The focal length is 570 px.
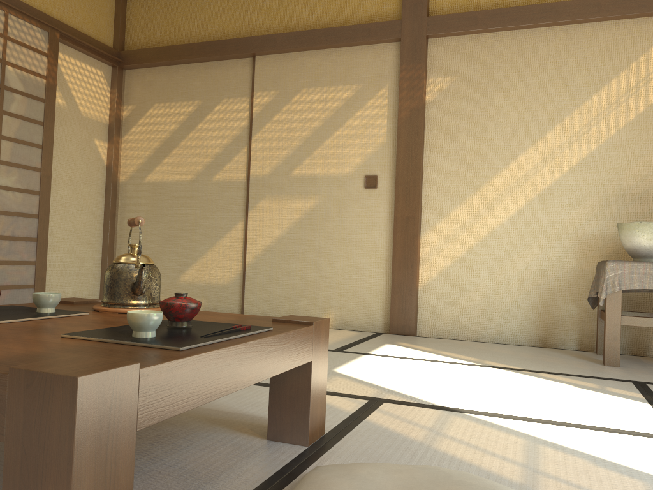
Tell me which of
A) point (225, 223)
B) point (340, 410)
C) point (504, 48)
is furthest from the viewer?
point (225, 223)

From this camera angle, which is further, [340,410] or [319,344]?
[340,410]

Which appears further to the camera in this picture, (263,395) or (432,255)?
(432,255)

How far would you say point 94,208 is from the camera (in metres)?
5.06

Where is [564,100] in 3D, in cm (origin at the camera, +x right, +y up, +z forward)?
(164, 100, 390)

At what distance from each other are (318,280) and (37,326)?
3.23 meters

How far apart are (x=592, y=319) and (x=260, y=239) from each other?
8.38 feet

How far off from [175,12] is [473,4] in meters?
2.63

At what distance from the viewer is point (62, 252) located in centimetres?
475

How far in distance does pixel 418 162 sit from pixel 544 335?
1.51m

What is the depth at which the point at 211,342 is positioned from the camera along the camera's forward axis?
1.18 m

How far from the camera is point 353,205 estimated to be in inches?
174

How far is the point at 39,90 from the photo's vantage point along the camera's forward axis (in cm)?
436

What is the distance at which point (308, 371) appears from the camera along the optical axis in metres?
1.59

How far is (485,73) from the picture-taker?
13.4 feet

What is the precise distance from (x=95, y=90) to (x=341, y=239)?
262 cm

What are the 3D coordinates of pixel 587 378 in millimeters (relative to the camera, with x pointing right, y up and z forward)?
(1285, -654, 2783)

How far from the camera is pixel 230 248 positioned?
4818mm

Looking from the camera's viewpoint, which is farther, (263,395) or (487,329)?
(487,329)

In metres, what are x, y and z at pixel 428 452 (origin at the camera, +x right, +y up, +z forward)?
(0.28, -0.58, 1.58)

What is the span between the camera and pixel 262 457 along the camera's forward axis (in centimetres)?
148

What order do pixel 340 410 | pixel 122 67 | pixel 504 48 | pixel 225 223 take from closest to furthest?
pixel 340 410 < pixel 504 48 < pixel 225 223 < pixel 122 67

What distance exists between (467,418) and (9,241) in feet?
11.9
